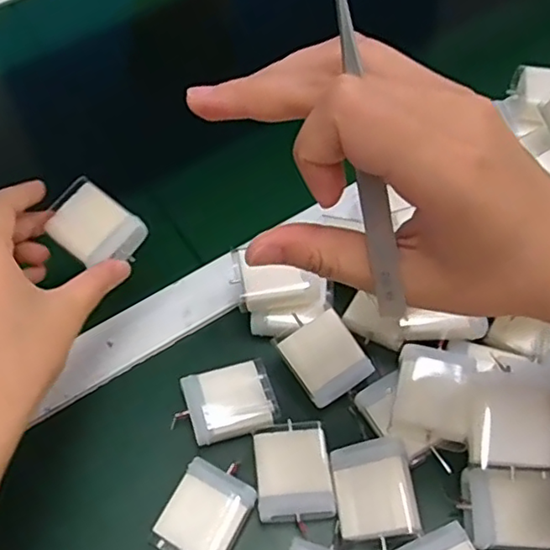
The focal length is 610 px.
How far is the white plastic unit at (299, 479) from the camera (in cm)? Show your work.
Opposite edges: (295, 425), (295, 522)
Actual size ≈ 5.4 cm
Size in pixels = 522 − 425 = 97 px
Distance = focal length × actual size ÷ size in pixels = 610 × 5.4 ÷ 97 = 34.0 cm
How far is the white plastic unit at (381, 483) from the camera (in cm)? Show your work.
Opposite edges: (370, 439), (384, 539)
Actual size ≈ 5.4 cm
Size in pixels = √((384 − 370)² + (539 − 439)²) = 101 px
Distance = focal length × actual size ÷ size in pixels = 610 × 5.4 ÷ 101 = 32.6 cm
